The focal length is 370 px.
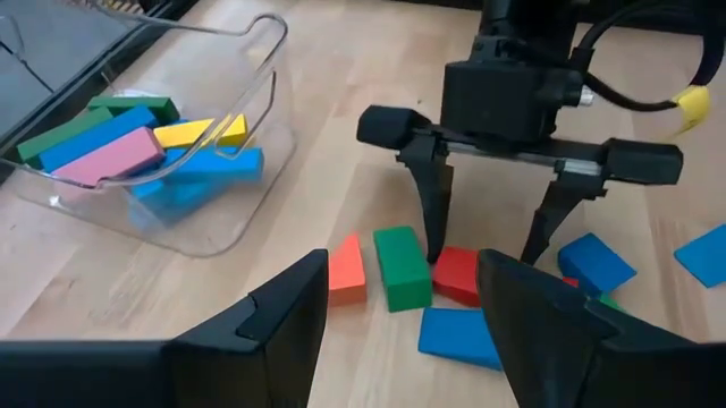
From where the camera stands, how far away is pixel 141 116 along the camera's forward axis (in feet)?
1.04

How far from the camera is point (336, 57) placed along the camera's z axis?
41.9 centimetres

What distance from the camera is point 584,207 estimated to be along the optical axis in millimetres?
292

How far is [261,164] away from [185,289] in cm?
10.9

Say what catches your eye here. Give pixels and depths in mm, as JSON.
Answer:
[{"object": "small red block", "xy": [456, 275], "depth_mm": 237}]

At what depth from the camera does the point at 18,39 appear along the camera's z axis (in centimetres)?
32.8

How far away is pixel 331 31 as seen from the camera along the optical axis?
1.475 ft

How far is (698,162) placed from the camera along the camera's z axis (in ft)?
1.03

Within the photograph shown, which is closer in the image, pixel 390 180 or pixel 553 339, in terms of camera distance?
pixel 553 339

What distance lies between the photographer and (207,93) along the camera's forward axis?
38.8 centimetres

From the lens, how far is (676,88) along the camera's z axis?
370mm

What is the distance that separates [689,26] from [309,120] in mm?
445

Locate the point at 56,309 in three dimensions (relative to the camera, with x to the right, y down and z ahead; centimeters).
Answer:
(-21.6, 7.1, 25.4)

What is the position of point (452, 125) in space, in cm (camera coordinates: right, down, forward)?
(4.8, -4.7, 20.6)

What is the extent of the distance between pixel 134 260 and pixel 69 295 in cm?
4.6

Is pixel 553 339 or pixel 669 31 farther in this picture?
pixel 669 31

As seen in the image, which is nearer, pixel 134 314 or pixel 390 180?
pixel 134 314

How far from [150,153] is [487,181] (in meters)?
0.27
